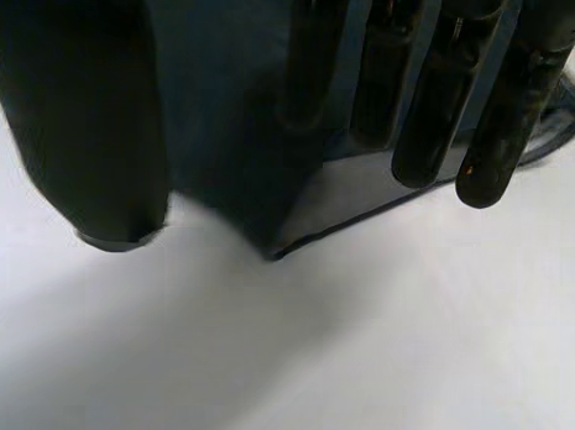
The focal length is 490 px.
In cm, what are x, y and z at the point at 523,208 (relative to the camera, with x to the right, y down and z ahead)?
(18.9, -0.6, 37.7)

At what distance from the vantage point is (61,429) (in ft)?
0.59

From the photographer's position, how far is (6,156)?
224 millimetres

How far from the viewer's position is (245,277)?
0.787ft

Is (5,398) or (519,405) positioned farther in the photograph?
(519,405)

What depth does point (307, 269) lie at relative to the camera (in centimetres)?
25.7

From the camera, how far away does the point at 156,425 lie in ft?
0.63

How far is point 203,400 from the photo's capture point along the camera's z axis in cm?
20.3

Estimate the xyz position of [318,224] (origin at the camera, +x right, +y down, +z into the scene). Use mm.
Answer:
(17, 5, 263)

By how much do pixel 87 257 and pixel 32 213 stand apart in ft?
0.10

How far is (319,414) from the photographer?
0.720 feet

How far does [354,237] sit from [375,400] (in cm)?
9.2

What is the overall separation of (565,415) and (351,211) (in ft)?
0.59

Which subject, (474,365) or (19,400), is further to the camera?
(474,365)

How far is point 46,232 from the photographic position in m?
0.21

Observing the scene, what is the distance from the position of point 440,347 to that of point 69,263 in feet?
0.64

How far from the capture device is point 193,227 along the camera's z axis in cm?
24.3

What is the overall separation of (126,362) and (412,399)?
14.0cm

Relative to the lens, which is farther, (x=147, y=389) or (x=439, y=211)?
(x=439, y=211)

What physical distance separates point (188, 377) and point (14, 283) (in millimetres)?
79

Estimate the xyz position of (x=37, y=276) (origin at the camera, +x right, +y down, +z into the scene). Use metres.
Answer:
(-0.101, 0.025, 0.203)
